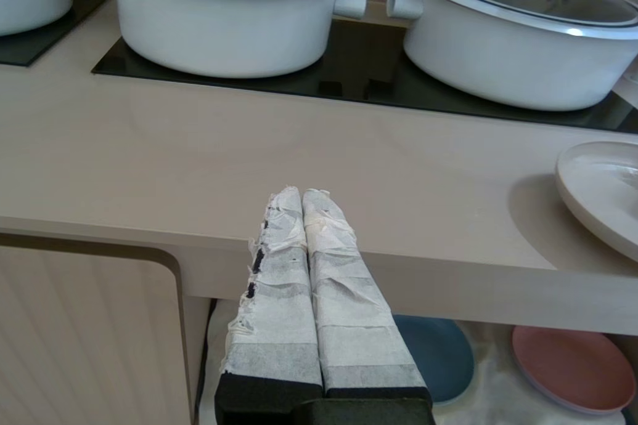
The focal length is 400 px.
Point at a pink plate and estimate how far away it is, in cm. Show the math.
Pixel: (572, 367)
Opposite edges: (518, 366), (634, 377)
Apparent span = sqrt((634 - 518)**2 + (377 - 366)**2) = 117 px
Actual span ~ 20.2 cm
Distance from the camera = focal length * actual span / apparent span = 400 * 20.2 / 117 = 69.1 cm
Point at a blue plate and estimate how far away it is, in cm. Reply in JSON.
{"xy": [442, 357], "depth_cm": 74.3}
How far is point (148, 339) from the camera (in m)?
0.444
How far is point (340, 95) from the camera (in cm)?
54.8
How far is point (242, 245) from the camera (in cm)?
33.7
